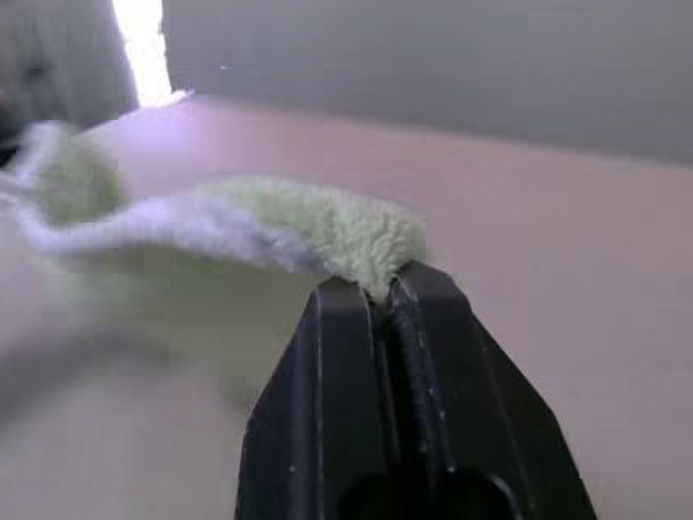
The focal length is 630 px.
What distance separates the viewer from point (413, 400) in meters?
0.068

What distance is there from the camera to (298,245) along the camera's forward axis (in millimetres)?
104

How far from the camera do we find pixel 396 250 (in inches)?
3.73

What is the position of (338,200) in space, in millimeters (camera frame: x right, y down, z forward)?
(-1, -10, 105)

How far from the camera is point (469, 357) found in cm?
7.0

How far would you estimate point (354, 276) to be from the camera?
92mm

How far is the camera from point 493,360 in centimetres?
7.1

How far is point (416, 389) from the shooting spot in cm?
6.8

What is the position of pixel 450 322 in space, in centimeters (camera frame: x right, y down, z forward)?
(1.2, 0.7, 7.4)

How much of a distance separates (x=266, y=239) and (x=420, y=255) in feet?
0.092

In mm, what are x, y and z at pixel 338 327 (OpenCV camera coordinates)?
(-1, 8, 72)

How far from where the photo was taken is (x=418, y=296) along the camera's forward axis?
3.09 inches

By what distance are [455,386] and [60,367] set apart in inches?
15.52

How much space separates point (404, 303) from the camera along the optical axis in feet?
0.263
